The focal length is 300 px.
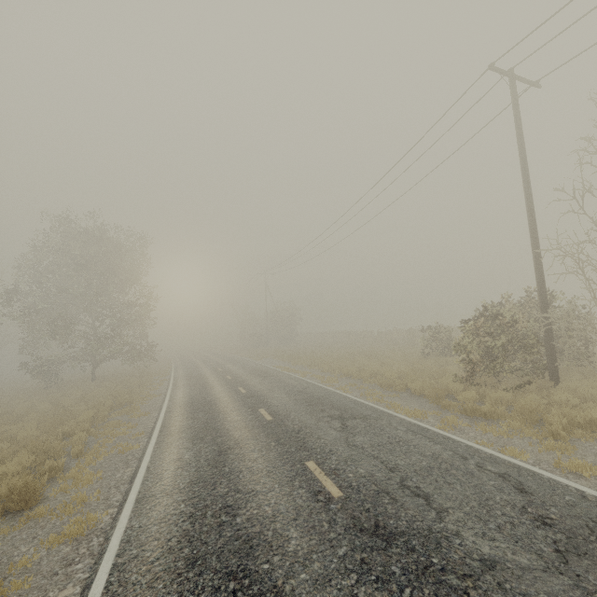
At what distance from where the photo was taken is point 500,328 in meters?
11.7

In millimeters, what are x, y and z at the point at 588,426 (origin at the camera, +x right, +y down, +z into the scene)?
(6967, 3085, 7180)

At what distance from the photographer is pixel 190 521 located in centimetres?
506

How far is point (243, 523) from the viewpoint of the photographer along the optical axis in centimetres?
480

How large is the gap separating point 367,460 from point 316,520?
2128 millimetres

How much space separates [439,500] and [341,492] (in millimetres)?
1594

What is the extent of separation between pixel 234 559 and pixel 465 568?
2.93 meters

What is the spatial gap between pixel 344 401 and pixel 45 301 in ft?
81.5

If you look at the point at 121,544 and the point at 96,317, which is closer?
the point at 121,544

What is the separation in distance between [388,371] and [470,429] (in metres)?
6.83

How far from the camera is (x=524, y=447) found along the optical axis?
6.76m

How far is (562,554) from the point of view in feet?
11.8

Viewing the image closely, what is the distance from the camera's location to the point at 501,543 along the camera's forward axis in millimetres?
3826

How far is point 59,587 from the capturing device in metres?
4.25

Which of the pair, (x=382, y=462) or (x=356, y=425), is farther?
(x=356, y=425)

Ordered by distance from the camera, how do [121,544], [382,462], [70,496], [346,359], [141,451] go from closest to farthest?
[121,544] < [382,462] < [70,496] < [141,451] < [346,359]

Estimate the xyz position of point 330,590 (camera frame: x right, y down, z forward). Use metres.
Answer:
(0.37, 3.35, 3.42)

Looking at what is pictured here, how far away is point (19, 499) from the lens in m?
6.42

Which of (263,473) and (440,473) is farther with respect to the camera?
(263,473)

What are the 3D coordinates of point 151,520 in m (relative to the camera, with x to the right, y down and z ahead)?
(-2.59, 3.93, 5.27)

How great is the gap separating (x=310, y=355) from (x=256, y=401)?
13.5 metres

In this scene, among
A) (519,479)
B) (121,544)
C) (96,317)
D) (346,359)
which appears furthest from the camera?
(96,317)
